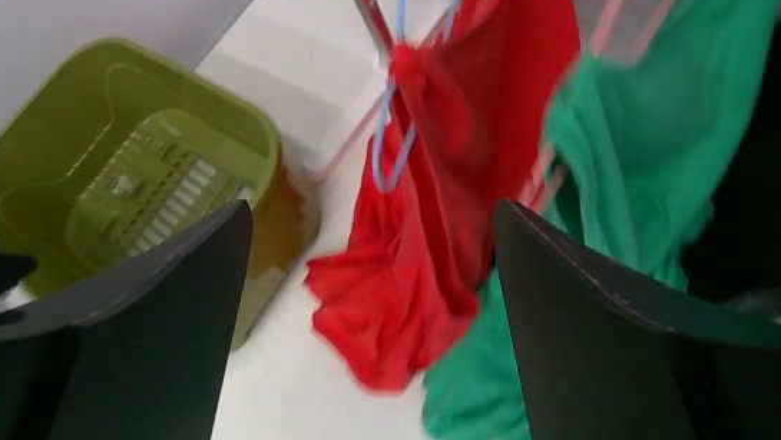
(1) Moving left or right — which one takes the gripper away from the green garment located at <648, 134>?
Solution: left
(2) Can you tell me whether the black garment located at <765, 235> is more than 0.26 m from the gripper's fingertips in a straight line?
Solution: yes
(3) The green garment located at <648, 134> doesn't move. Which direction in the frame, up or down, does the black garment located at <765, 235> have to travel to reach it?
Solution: up
